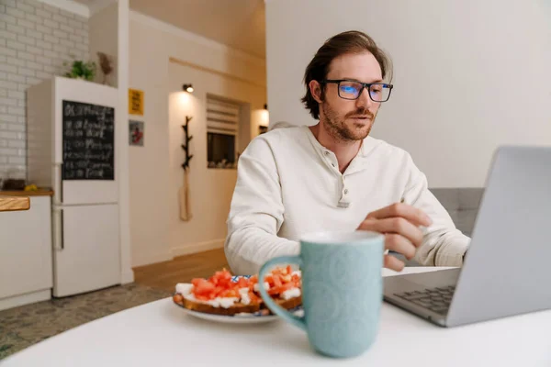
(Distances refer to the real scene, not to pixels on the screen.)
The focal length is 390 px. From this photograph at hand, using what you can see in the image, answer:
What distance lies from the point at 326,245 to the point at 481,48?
2544 mm

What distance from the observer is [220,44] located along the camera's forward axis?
5.45 meters

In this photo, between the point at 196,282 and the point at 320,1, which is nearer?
the point at 196,282

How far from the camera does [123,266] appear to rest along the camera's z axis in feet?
11.9

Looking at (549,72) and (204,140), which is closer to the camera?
(549,72)

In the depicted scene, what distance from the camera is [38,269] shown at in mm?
3037

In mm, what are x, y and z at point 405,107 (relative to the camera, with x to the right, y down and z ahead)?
(916, -534, 2727)

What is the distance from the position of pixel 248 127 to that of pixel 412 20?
143 inches

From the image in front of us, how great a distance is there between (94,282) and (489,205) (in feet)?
11.7

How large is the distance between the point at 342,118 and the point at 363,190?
235 mm

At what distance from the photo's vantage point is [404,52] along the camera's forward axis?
8.91 ft

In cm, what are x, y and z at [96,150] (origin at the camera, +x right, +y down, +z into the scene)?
(-156, -29, 338)

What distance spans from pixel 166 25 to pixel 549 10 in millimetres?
3903

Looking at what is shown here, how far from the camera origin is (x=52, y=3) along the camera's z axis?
3.72 m

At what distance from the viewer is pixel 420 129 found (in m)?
2.66

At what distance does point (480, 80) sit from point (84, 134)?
304cm

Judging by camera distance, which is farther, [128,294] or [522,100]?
[128,294]

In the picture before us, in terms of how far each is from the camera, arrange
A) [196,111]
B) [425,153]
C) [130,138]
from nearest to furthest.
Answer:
[425,153]
[130,138]
[196,111]

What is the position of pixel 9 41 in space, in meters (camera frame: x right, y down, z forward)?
(-2.36, -1.26, 3.44)

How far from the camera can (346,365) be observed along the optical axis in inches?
15.7

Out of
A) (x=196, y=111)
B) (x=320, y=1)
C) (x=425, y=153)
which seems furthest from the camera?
(x=196, y=111)

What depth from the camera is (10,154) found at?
3434 mm

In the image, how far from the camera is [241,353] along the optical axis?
0.44 metres
